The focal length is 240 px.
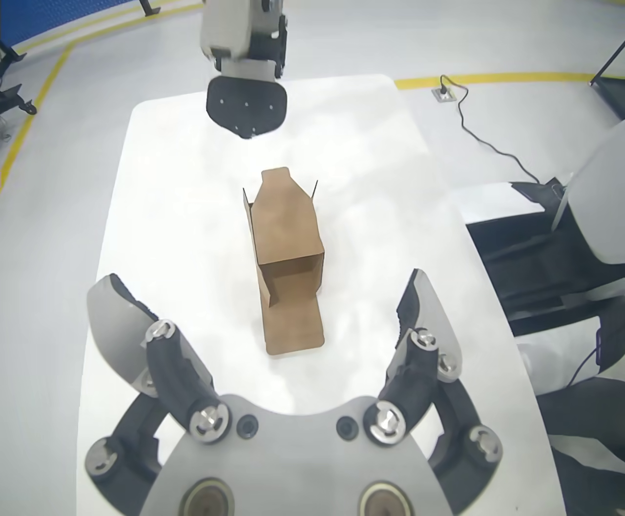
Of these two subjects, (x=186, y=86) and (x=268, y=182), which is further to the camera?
(x=186, y=86)

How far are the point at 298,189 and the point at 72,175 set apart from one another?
1.661 metres

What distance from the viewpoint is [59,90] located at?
1.621m

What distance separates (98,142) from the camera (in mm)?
1347

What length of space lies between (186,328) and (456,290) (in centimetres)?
38.8

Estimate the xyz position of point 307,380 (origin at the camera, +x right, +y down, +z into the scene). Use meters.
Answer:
(0.012, 0.149, 0.293)

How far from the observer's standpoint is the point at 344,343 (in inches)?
12.17

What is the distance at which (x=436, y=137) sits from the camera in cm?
121.5

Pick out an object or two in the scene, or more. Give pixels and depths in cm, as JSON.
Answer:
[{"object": "carton", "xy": [287, 243], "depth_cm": 27.8}]

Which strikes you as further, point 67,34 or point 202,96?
point 67,34

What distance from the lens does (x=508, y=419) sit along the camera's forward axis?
26.9 cm

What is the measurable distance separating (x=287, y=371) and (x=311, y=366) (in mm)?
32

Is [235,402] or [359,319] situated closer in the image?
[235,402]

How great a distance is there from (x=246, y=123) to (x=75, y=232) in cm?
142.4

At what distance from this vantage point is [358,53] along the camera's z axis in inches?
59.66

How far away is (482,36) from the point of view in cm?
152.3

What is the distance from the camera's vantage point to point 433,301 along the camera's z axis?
0.095 metres

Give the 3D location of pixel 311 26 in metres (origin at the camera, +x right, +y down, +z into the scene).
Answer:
(0.101, -1.802, 1.681)
